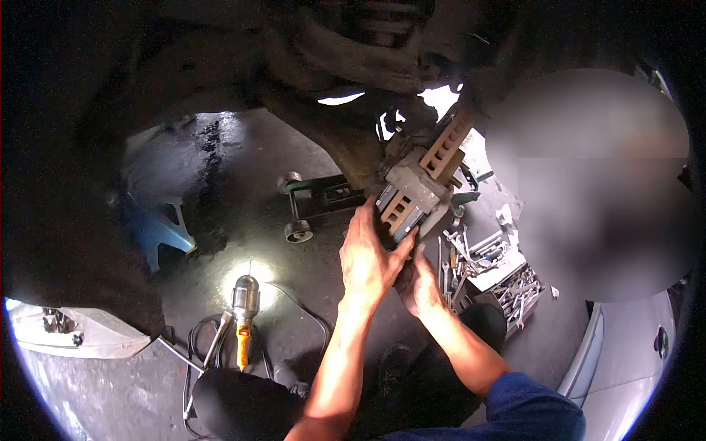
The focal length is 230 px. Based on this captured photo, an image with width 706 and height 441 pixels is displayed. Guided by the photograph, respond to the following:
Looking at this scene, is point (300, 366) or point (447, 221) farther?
point (447, 221)

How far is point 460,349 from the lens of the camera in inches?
12.81

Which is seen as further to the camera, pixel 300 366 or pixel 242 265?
pixel 242 265

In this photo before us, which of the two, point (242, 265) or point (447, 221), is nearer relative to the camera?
point (242, 265)

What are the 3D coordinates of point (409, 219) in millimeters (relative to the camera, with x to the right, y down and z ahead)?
(82, -7, 282)

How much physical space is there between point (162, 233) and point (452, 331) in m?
0.85

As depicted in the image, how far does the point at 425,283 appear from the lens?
0.34 metres

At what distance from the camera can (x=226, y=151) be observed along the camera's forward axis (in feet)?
2.96

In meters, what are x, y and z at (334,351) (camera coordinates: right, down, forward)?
(-0.017, 0.186, 0.298)

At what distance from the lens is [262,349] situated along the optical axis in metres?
0.60

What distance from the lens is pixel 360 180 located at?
494 mm

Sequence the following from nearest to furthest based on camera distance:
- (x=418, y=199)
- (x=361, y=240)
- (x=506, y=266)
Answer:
(x=418, y=199), (x=361, y=240), (x=506, y=266)

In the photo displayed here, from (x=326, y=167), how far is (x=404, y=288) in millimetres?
698

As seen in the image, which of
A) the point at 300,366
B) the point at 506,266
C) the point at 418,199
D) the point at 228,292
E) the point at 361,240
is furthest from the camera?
the point at 506,266

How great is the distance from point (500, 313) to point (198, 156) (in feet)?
4.80

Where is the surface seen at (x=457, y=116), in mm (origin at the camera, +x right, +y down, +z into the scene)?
(158, -154, 266)

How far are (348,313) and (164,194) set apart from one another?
33.07 inches

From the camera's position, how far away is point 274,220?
2.620 ft

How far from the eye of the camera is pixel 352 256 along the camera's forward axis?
29.9 cm

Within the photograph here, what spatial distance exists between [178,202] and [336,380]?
2.714 ft

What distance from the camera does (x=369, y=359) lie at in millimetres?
672

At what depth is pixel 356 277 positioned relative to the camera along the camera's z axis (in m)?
0.30

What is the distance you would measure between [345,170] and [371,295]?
30.7 cm
